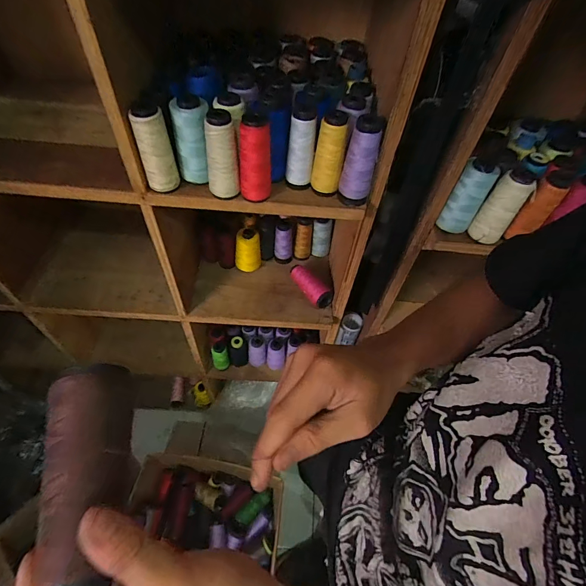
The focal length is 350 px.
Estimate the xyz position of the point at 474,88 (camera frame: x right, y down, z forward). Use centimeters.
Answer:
(21.7, -24.5, 41.6)

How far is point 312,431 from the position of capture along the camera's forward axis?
21.2 cm

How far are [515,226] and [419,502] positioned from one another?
427 mm

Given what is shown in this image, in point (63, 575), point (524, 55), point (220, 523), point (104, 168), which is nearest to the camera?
point (63, 575)

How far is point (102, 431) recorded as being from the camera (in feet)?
0.661

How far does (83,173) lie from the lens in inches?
19.89

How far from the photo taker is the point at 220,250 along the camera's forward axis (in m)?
0.810

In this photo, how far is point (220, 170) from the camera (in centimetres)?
46.3

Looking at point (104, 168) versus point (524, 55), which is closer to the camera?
point (524, 55)

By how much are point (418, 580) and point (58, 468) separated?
0.261 meters

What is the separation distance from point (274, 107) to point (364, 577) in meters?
0.524

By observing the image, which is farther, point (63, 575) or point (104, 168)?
point (104, 168)

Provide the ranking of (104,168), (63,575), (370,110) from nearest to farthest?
(63,575) < (370,110) < (104,168)

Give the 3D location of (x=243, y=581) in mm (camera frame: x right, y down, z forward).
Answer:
(-27, 159, 192)

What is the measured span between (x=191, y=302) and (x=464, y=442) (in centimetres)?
63.4

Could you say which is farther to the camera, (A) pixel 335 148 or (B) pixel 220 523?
(B) pixel 220 523

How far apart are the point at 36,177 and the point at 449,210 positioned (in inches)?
23.78

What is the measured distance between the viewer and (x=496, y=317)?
336mm

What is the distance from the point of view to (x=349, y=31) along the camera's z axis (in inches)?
22.63

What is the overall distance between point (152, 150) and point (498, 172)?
0.460 m

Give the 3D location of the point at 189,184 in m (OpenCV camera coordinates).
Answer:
(-0.151, -0.158, 0.507)

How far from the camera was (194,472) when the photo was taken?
0.963 metres

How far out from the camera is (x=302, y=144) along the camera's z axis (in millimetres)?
468
